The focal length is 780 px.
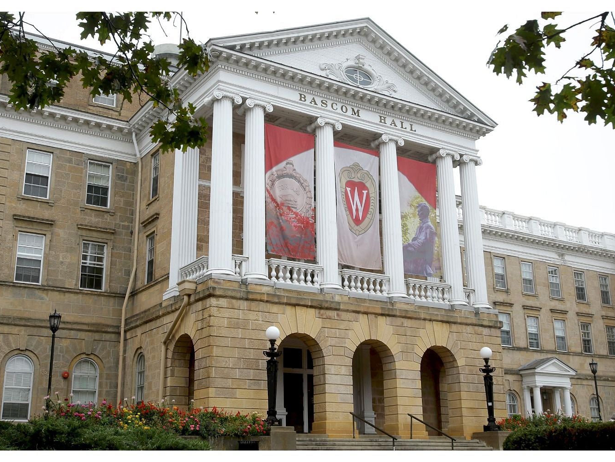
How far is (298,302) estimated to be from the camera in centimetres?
2315

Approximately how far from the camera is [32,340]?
26.0 meters

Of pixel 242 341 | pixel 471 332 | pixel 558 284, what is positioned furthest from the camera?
pixel 558 284

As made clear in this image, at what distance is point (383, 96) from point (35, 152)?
41.0 ft

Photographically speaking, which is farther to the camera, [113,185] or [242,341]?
[113,185]

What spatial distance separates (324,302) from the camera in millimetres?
23601

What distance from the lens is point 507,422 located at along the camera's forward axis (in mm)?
24746

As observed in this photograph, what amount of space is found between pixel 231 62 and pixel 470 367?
41.4ft

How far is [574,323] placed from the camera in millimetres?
43516

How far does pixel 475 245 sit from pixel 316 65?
8593 millimetres

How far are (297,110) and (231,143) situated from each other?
2856 millimetres

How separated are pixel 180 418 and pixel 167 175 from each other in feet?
32.9

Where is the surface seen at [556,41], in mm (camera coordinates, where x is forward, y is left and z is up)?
(9755, -3091, 2349)

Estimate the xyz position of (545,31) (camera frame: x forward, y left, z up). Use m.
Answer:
(9.71, -2.95, 2.46)

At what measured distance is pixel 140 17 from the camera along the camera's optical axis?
11.8 m

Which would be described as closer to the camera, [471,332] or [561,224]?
[471,332]

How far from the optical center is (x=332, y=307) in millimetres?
23776

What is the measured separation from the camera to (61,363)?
2634cm

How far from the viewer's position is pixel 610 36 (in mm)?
10069

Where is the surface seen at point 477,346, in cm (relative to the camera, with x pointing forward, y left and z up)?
(2661, -575, -390)

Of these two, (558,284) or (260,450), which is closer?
(260,450)

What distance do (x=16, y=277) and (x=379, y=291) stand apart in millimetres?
12239

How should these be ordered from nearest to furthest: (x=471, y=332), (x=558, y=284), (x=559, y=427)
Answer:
(x=559, y=427) → (x=471, y=332) → (x=558, y=284)
